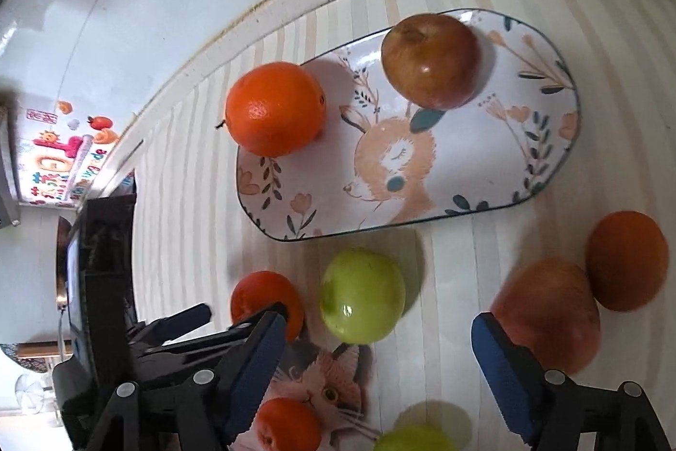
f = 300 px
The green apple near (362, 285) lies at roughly 16.9 centimetres from the camera.
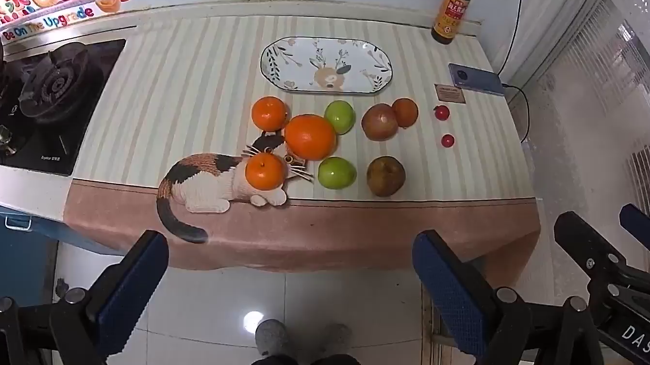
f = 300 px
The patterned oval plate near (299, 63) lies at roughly 62.3 centimetres from the camera.
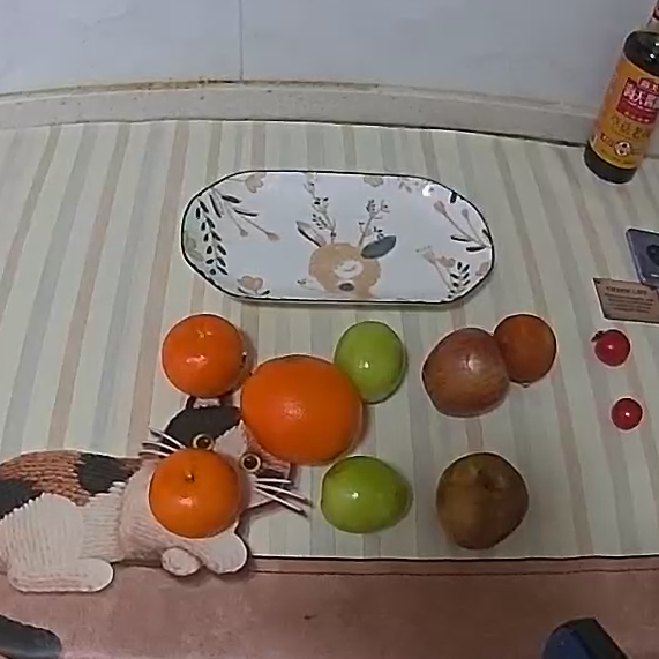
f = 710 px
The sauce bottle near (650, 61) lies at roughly 54.7 centimetres from the camera.
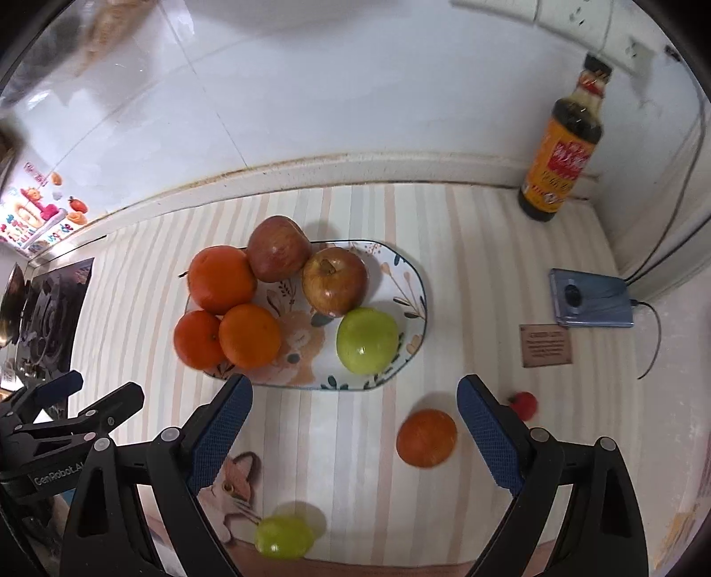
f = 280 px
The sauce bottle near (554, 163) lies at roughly 21.8 centimetres from the camera.
